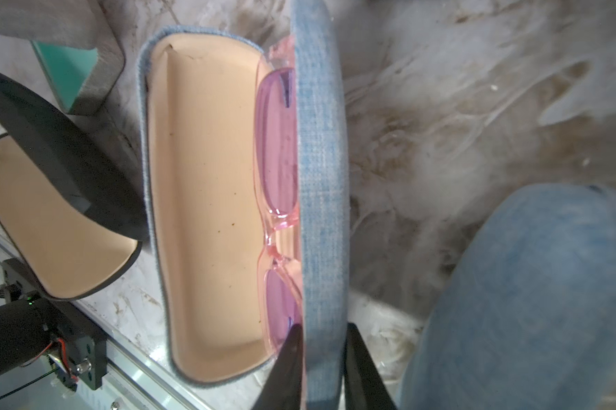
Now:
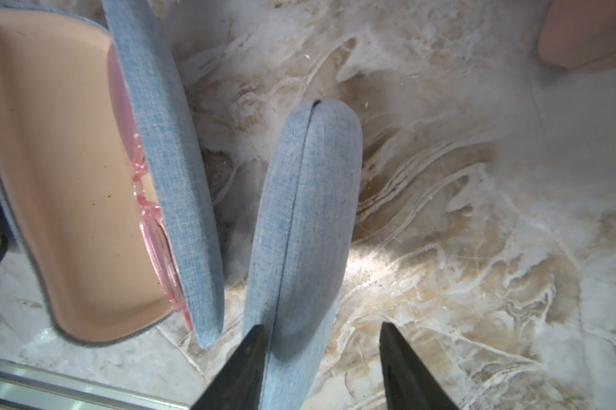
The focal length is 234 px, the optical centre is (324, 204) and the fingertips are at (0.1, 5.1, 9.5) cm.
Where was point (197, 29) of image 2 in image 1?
[346, 53]
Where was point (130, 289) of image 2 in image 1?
[234, 325]
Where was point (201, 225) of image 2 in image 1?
[341, 320]
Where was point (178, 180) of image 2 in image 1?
[331, 264]
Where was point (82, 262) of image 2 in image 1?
[200, 290]
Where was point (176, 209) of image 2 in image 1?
[320, 300]
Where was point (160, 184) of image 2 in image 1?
[310, 268]
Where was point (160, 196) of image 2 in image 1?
[307, 280]
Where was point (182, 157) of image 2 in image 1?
[340, 235]
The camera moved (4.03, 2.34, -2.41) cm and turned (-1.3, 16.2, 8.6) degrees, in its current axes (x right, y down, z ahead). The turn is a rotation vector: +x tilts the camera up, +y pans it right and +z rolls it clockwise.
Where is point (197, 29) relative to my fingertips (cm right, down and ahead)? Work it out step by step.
Match in image 1: (346, 53)
Lens distortion: small
With the camera's turn undone = (346, 53) rotated by (1.3, -16.2, -8.6) degrees = (255, 44)
Parallax in x = 255 - 197 = 58 px
Pixels from centre = 255 - 324 = -69 px
Depth = (focal length * move right - pixels from centre * move ahead) / parallax = (234 * 4.03 - (-69) * (-2.41)) / 58 = (943.02 - 166.29) / 58 = 776.73 / 58 = 13.4 cm
Right of the camera ≈ -7.3 cm
Down from the camera ≈ -9.3 cm
From the fingertips = (right, down, depth) - fingertips = (-7.3, -9.3, 13.4) - (0.1, 5.1, 9.5) = (-7.4, -14.4, 3.9) cm
Between the fingers? no
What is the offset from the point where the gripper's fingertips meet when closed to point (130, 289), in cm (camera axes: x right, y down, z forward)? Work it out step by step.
Match in image 1: (234, 325)
Lens distortion: small
With the camera's turn undone = (234, 325) rotated by (1.3, -16.2, -8.6) degrees = (172, 356)
Parallax in y = 356 - 289 = 67 px
Pixels from centre = 356 - 204 = 152 px
Depth = (focal length * move down - pixels from centre * move ahead) / parallax = (234 * 2.34 - 152 * (-2.41)) / 67 = (547.56 - (-366.32)) / 67 = 913.88 / 67 = 13.6 cm
Right of the camera ≈ -11.3 cm
Down from the camera ≈ 4.6 cm
From the fingertips = (right, down, depth) - fingertips = (-11.3, 4.6, 13.6) - (0.1, 5.1, 9.5) = (-11.4, -0.5, 4.1) cm
Between the fingers? no
